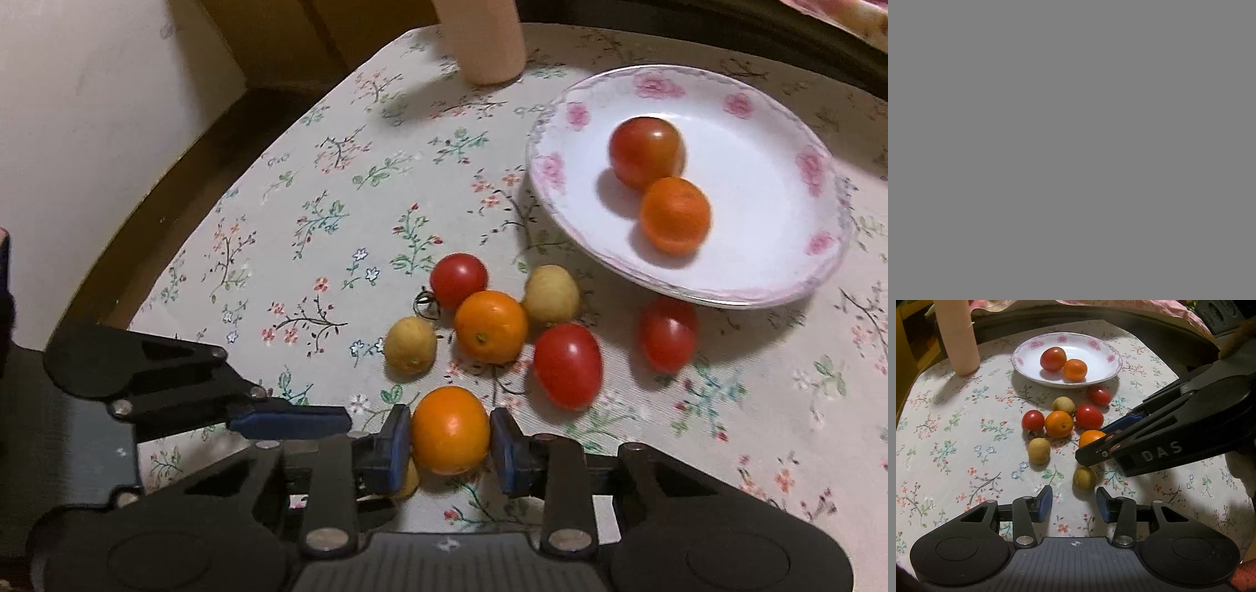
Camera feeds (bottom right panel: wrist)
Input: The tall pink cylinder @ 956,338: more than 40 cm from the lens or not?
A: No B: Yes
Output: A
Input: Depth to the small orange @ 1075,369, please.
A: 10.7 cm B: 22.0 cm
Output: B
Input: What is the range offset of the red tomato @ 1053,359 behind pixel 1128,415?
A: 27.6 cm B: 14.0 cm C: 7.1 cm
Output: C
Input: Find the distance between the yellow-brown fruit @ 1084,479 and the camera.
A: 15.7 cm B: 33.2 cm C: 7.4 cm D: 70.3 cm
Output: A
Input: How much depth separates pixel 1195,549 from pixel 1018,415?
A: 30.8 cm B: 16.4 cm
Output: B
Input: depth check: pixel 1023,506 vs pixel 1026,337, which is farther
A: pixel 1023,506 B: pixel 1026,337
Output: B
